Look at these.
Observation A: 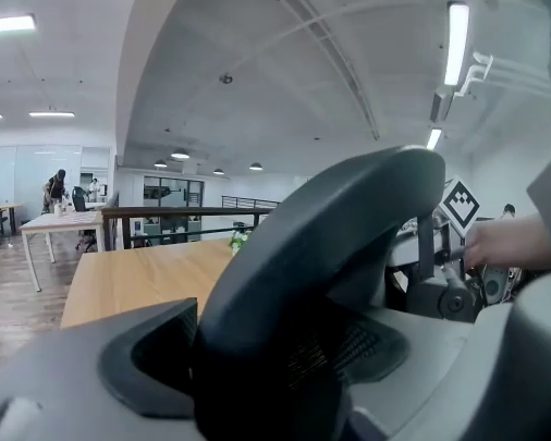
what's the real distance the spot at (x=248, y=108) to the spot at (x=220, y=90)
0.96 m

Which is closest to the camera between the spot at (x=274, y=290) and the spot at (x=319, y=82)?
The spot at (x=274, y=290)

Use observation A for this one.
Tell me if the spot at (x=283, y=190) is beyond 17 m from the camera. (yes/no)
No

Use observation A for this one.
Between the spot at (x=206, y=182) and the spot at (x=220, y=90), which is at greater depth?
The spot at (x=206, y=182)

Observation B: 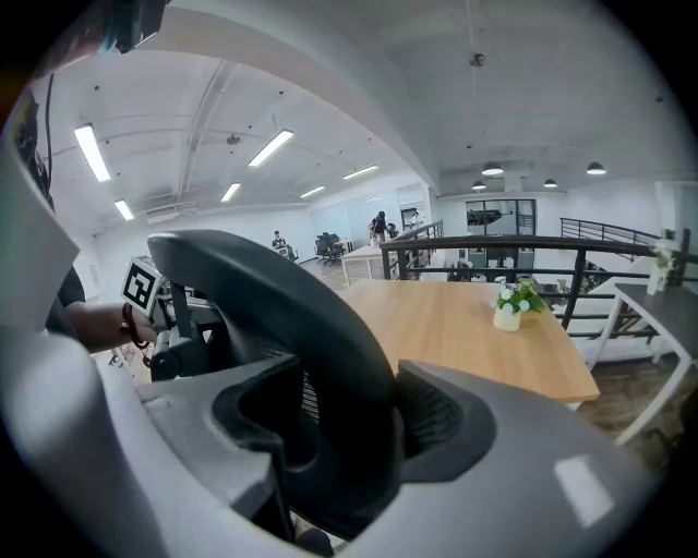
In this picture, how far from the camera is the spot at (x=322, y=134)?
3.40 m

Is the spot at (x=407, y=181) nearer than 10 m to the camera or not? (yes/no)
Yes

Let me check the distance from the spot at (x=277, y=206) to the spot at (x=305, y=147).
2.99 m

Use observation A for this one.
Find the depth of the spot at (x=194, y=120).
4.19 m

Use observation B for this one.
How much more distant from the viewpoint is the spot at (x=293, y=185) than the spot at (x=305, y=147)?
2.38 m

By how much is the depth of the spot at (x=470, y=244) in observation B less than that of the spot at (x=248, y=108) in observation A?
2.78 m

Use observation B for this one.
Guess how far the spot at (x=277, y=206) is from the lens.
6.16 m

